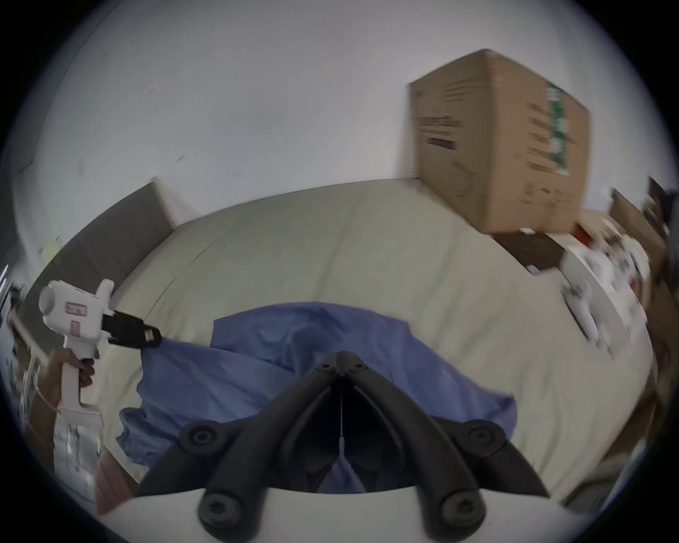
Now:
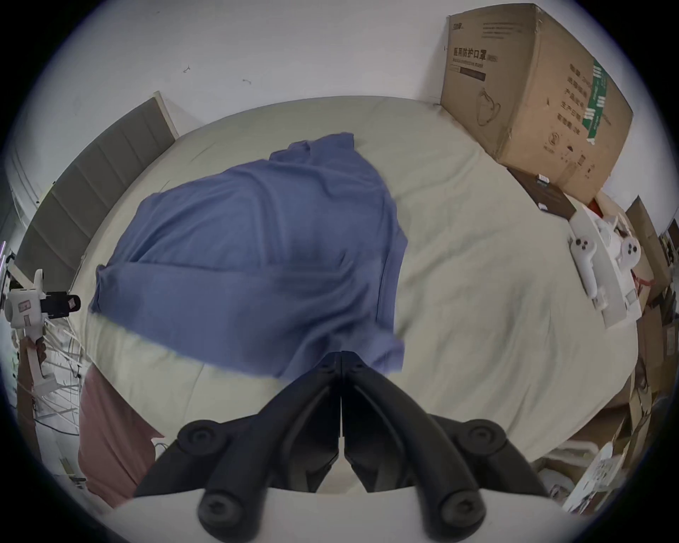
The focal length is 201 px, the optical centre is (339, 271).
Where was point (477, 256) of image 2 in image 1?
[473, 355]
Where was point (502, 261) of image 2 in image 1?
[497, 351]
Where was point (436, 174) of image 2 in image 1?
[425, 271]
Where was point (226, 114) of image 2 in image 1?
[221, 207]
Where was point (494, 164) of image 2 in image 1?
[479, 236]
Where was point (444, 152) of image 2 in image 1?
[429, 241]
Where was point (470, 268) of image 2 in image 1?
[466, 370]
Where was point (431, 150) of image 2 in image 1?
[418, 241]
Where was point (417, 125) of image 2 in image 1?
[400, 212]
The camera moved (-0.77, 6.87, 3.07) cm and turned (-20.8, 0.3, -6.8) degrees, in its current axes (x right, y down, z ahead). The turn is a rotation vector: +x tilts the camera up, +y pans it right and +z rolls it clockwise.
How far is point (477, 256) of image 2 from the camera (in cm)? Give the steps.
In image 1: (473, 355)
Lens distortion: too large to triangulate
Estimated depth ≈ 22.1 cm
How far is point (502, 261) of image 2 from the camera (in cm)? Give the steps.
In image 1: (497, 351)
Lens distortion: too large to triangulate
Estimated depth ≈ 21.5 cm
